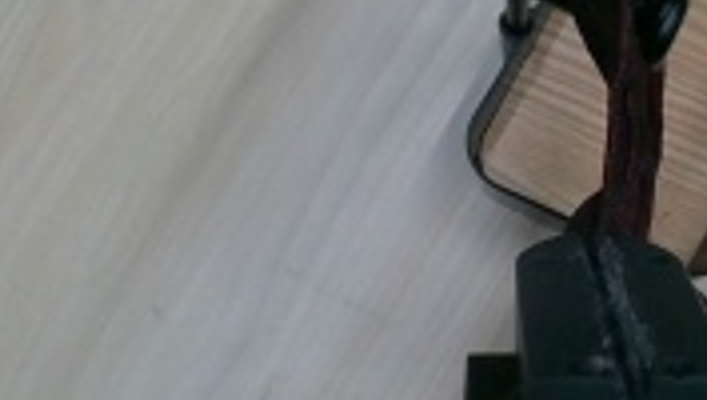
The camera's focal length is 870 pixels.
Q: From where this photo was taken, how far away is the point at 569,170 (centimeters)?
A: 30.4 cm
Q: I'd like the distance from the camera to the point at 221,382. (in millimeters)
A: 327 mm
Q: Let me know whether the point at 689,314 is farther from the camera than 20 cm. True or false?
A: false
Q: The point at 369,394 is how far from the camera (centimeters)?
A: 31.3 cm
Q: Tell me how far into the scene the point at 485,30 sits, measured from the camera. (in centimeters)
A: 33.3 cm
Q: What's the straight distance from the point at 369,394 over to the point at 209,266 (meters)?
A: 0.077 m
